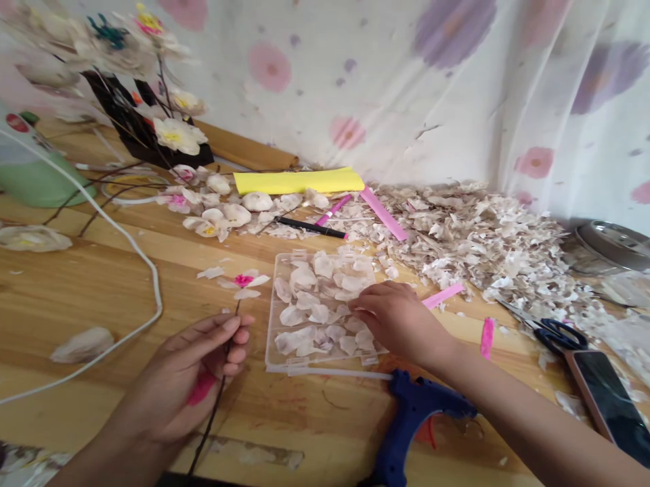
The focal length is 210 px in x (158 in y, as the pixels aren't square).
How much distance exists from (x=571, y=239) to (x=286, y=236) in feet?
2.064

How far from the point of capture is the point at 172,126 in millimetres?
313

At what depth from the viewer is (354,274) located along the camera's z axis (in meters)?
0.347

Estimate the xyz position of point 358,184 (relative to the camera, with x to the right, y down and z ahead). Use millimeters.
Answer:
(77, -175, 467)

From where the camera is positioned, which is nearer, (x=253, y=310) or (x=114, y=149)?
(x=253, y=310)

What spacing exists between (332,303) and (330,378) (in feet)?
0.357

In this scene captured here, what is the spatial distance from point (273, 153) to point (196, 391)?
51.9 cm

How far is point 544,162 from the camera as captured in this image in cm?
32.5

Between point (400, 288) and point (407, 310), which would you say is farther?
point (400, 288)

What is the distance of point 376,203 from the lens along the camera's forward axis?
45.0 centimetres

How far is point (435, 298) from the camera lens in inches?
13.07

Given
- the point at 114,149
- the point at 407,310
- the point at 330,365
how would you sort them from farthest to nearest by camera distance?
the point at 114,149 → the point at 330,365 → the point at 407,310

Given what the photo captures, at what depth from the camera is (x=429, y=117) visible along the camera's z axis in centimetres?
35.9

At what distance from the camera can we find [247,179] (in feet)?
1.355

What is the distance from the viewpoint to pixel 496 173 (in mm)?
401

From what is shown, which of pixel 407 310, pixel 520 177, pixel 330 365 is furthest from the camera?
pixel 520 177

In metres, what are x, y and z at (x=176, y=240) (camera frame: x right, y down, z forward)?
(-0.213, -0.005, 0.339)

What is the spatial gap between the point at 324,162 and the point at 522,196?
17.97 inches

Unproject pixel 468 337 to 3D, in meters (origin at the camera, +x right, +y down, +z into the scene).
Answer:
(0.219, 0.191, 0.298)

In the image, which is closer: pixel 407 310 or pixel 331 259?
pixel 407 310

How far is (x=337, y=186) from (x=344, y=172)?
0.165ft

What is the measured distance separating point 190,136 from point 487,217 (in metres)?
0.517

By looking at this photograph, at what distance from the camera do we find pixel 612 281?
422mm
